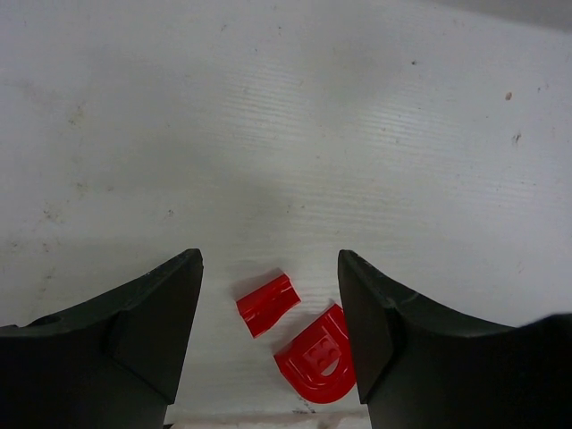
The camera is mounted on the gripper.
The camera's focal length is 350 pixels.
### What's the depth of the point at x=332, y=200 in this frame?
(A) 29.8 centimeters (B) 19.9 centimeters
(B)

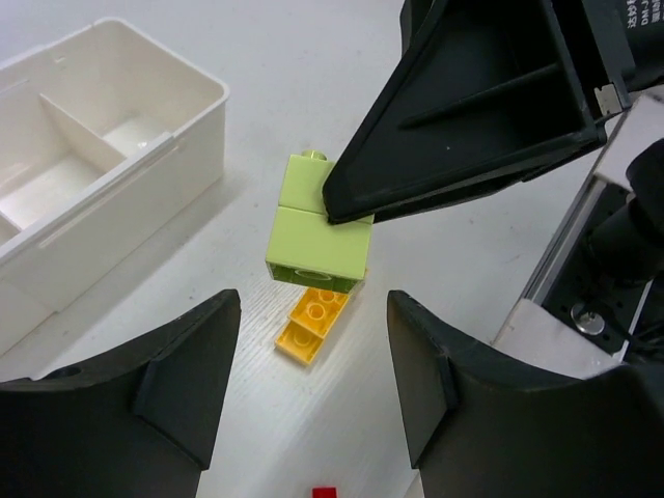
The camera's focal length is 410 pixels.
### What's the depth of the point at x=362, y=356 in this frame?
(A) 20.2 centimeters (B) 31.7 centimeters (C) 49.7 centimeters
(B)

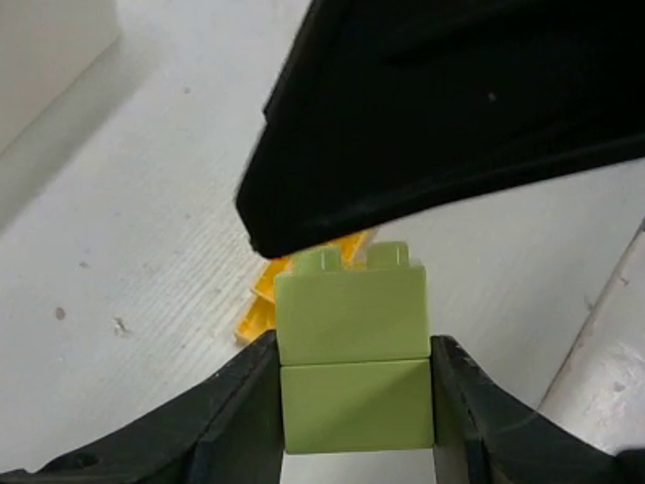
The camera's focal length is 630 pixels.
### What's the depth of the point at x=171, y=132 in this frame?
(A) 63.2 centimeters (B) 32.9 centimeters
(B)

